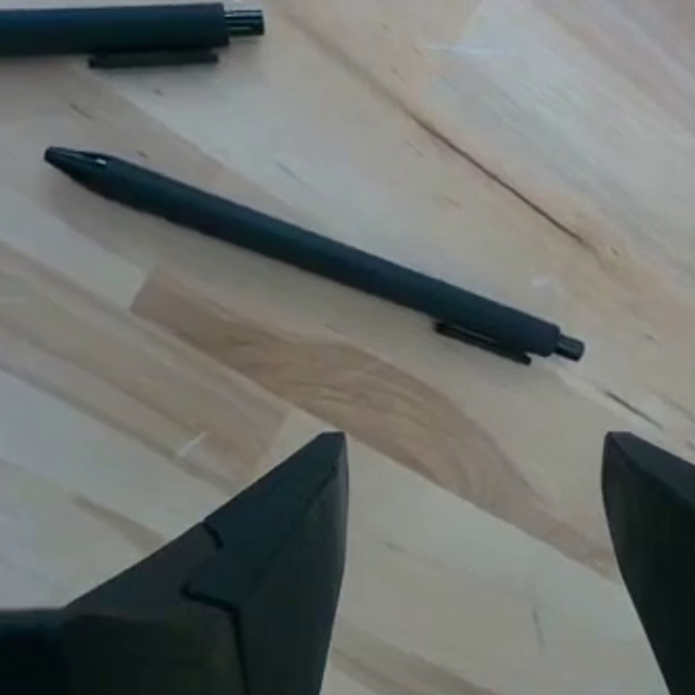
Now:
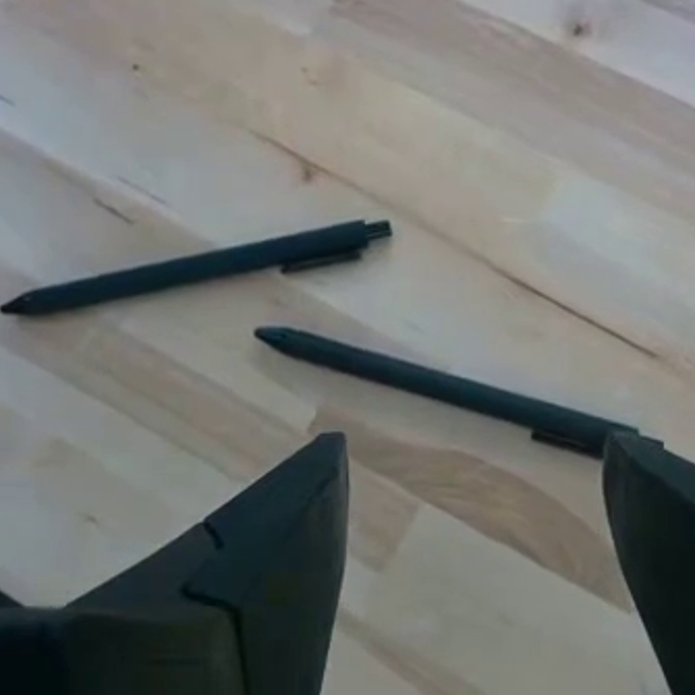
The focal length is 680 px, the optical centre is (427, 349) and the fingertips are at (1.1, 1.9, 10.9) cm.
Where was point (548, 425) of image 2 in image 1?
[457, 317]
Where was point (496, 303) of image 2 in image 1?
[402, 155]
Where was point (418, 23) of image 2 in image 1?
out of view
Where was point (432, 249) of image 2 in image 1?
[318, 66]
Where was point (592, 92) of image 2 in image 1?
out of view
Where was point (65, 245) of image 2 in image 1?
out of view
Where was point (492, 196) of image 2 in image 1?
[404, 3]
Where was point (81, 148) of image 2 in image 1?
out of view
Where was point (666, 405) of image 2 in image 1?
[588, 301]
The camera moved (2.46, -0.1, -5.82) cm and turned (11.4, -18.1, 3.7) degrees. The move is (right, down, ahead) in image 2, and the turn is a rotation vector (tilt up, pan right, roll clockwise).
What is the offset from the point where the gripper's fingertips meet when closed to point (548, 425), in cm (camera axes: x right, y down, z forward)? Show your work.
Same point in image 1: (457, 317)
Lens distortion: small
Without the rotation = (457, 317) rotated by (-11.4, 18.1, -3.7) degrees = (687, 447)
Shift in x = 687 - 548 = 139 px
Pixels from centre = 687 - 427 = 260 px
Depth = (focal length * move right - pixels from centre * move ahead) / shift = (680 * 2.46 - 260 * (-5.82)) / 139 = (1672.8 - (-1513.2)) / 139 = 3186 / 139 = 22.9 cm
Right of the camera = (x - centre x) * depth / focal length = (548 - 427) * 22.9 / 680 = 4.1 cm
Down from the camera = (y - centre y) * depth / focal length = (425 - 349) * 22.9 / 680 = 2.6 cm
Offset = (right, down, depth) - fingertips = (4.1, 2.6, 22.9) - (1.1, 1.9, 10.9) = (3.0, 0.7, 12.0) cm
Would closing now pinch that exact spot? no
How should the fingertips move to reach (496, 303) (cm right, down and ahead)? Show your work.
Same point in image 1: (402, 155)
Lens distortion: small
Without the rotation = (402, 155) rotated by (-11.4, 18.1, -3.7) degrees = (611, 287)
Shift in x = 611 - 496 = 115 px
Pixels from centre = 611 - 427 = 184 px
Depth = (focal length * move right - pixels from centre * move ahead) / shift = (680 * 2.46 - 184 * (-5.82)) / 115 = (1672.8 - (-1070.88)) / 115 = 2743.68 / 115 = 23.9 cm
Right of the camera = (x - centre x) * depth / focal length = (496 - 427) * 23.9 / 680 = 2.4 cm
Down from the camera = (y - centre y) * depth / focal length = (303 - 349) * 23.9 / 680 = -1.6 cm
Offset = (right, down, depth) - fingertips = (2.4, -1.6, 23.9) - (1.1, 1.9, 10.9) = (1.3, -3.5, 13.0) cm
Would closing now pinch that exact spot? no
